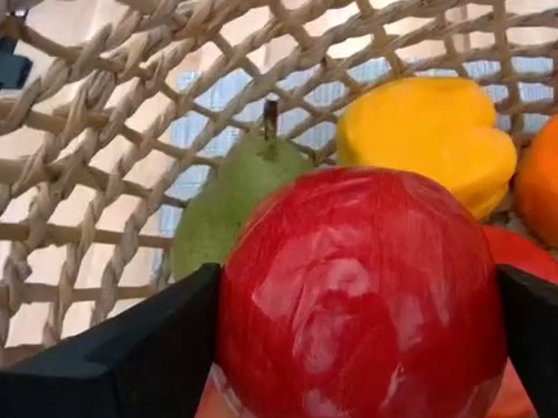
Horizontal alignment with the yellow pepper at pixel (429, 129) requires moving which way, left or right?
right
Please tell me how far I should go up or down in the gripper's frame to center on the yellow pepper at pixel (429, 129).
1.0 in up
How far would my fingertips travel in a straight line to get to the red apple at pixel (357, 296)?
about 1.1 in
